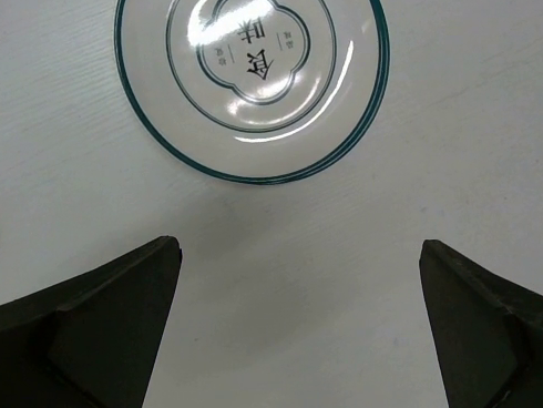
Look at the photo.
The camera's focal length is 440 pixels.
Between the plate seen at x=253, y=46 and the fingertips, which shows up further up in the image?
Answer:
the plate seen at x=253, y=46
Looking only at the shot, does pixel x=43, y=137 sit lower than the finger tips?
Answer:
no
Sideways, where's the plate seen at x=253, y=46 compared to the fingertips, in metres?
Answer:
left 0.039 metres
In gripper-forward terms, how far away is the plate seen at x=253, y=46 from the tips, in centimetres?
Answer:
approximately 20.0 centimetres
